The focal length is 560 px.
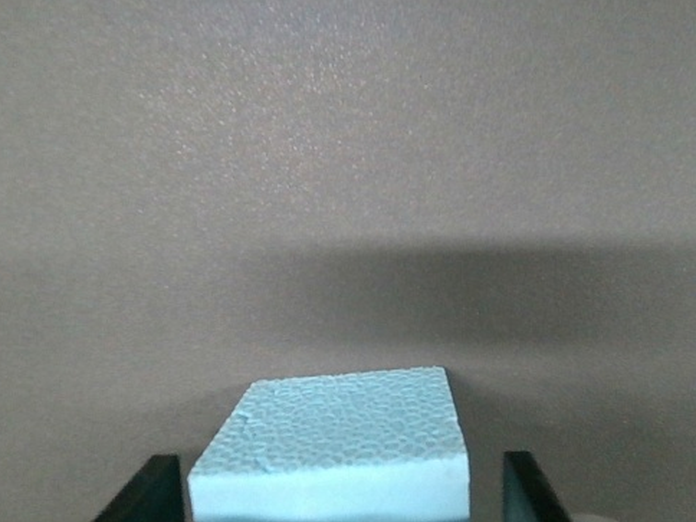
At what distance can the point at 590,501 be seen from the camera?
0.528ft

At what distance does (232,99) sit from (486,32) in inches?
2.83

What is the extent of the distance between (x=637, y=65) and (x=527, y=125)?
0.109 ft

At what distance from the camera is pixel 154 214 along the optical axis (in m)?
0.16

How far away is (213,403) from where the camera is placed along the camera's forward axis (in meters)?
0.17

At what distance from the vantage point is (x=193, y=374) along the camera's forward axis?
0.17 meters

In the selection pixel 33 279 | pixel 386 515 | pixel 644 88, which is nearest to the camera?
pixel 386 515

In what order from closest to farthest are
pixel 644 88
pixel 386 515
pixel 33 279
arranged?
pixel 386 515, pixel 644 88, pixel 33 279

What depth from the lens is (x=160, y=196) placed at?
16.3 cm

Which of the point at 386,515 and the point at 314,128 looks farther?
the point at 314,128

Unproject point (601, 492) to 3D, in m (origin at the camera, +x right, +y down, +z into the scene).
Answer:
(0.076, 0.070, 0.160)

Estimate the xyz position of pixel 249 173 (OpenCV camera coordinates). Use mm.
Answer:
(-28, -25, 160)

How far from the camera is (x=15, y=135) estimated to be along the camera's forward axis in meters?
0.17

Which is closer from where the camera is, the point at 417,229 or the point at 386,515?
the point at 386,515

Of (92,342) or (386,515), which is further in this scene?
(92,342)

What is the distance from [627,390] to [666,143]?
71 millimetres

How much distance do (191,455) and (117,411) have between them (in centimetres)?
2.6

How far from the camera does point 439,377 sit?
152mm

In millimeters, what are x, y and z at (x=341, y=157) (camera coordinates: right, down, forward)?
(-2, -29, 157)

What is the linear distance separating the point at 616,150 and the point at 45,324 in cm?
17.3

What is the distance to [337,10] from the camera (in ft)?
0.50

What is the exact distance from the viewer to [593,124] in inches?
5.89

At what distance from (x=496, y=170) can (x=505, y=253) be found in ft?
0.08
